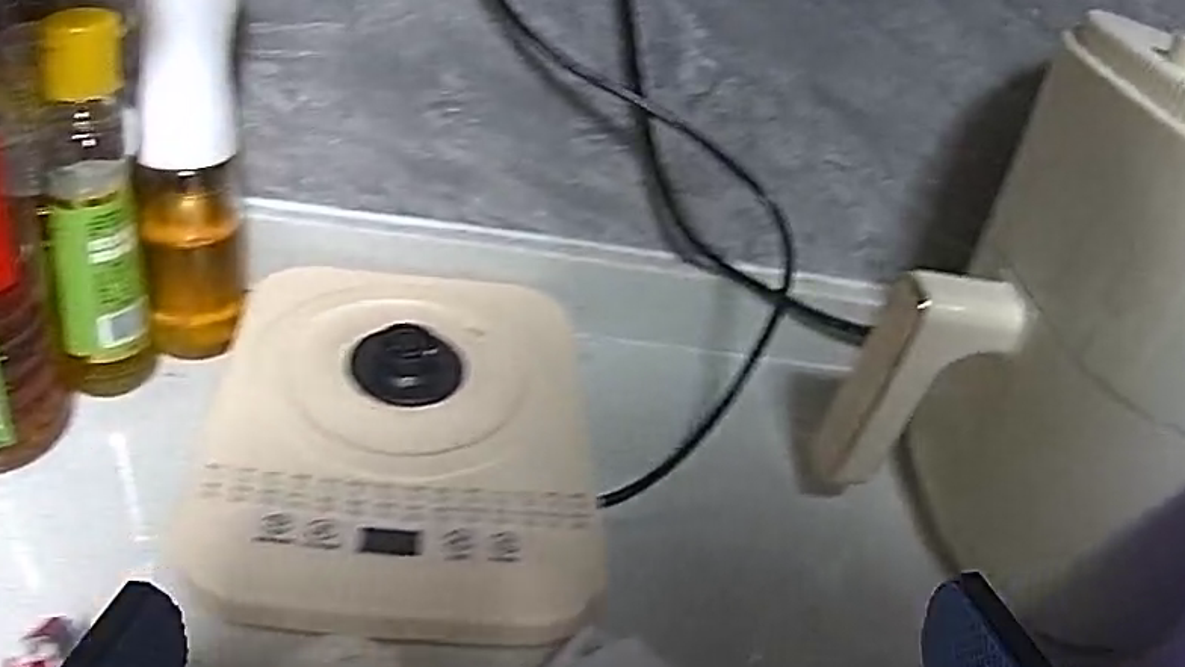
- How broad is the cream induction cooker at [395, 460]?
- 16.9 cm
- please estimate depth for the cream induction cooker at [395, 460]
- 38.8 cm
